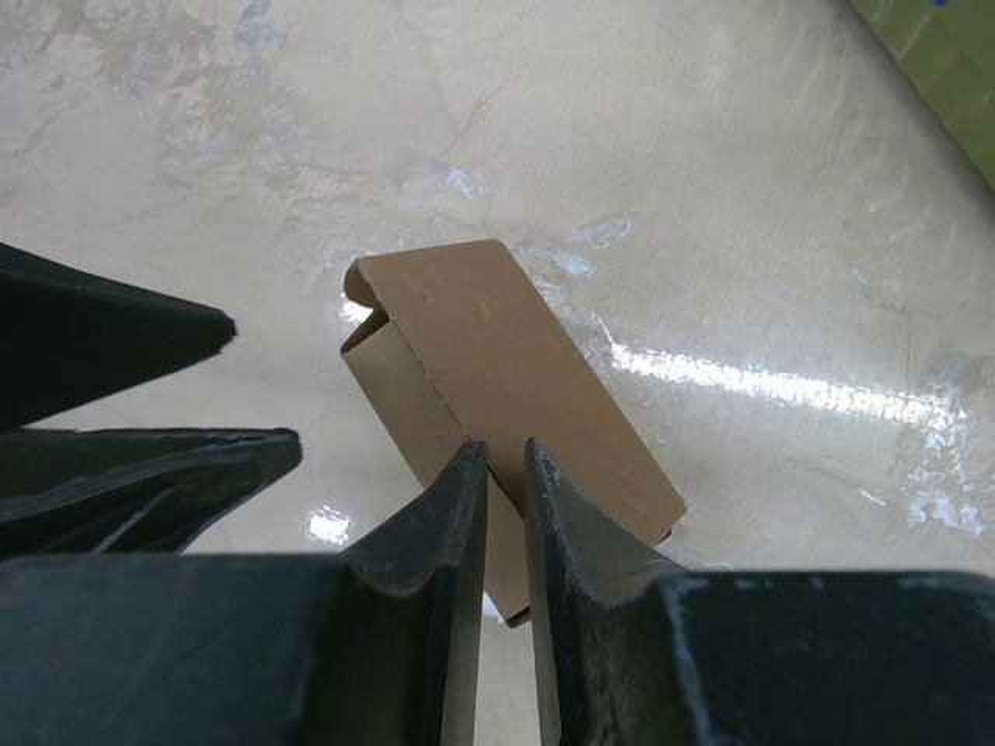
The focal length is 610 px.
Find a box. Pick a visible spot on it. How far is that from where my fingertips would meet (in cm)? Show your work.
Where the fingertips would meet: pixel (504, 456), depth ≈ 14.9 cm
Box: pixel (460, 353), depth ≈ 16.0 cm
Forward = object depth - fingertip depth = 16.0 - 14.9 = 1.1 cm
Right of the fingertips ≈ -1.1 cm
Down from the fingertips ≈ -2.5 cm
Straight-line distance = √(forward² + right² + down²) = √(1.1² + (-1.1)² + (-2.5)²) = 2.9 cm
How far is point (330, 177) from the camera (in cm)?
32.9
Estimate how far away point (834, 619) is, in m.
0.032
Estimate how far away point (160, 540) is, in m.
0.136
